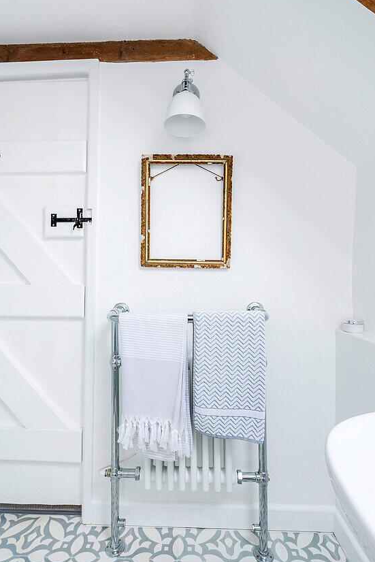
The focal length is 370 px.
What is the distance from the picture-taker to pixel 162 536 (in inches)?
60.9

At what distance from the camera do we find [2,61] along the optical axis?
1.66 metres

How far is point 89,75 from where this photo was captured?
1612 mm

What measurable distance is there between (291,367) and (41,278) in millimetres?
1165

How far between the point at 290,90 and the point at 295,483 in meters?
1.62

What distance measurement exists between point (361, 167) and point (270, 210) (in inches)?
15.7

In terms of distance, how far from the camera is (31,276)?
166 cm

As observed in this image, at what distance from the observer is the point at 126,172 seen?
1.62 m

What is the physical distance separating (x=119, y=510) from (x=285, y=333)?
1025mm

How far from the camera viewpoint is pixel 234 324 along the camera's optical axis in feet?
4.63

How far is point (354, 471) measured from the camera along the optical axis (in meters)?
0.51

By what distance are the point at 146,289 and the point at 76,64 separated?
3.42ft

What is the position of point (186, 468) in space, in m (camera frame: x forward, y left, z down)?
(1.52, 0.01, 0.75)

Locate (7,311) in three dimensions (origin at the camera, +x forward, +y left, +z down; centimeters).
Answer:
(166, 81, 13)

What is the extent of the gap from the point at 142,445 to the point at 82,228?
3.07ft

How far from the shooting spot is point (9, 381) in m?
1.67

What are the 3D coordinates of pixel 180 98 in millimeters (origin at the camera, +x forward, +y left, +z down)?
(1333, 28, -664)

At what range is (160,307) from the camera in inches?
63.8
